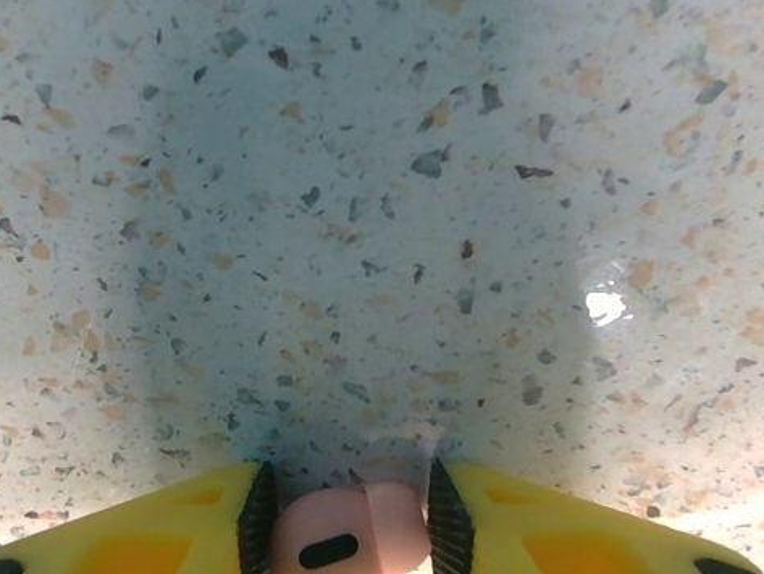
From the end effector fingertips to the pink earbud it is 0.4 in.
